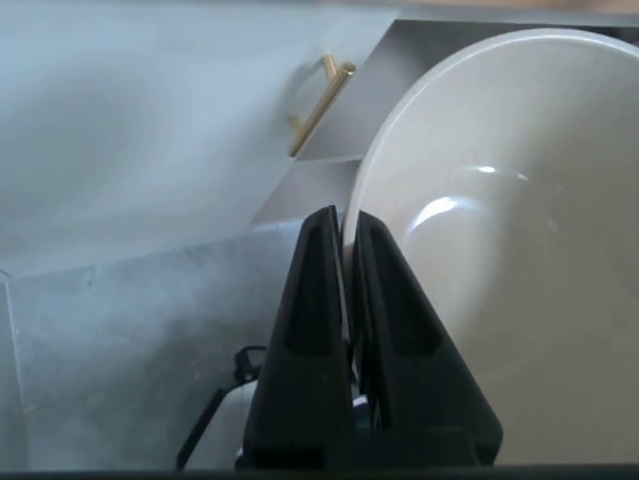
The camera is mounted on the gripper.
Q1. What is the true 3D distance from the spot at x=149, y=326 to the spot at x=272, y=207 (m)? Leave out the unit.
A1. 0.336

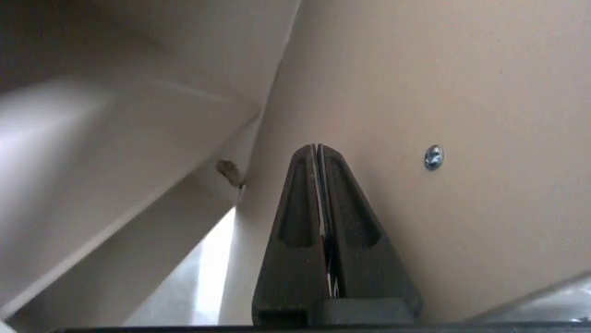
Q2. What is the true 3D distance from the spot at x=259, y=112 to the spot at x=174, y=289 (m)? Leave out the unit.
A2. 0.434

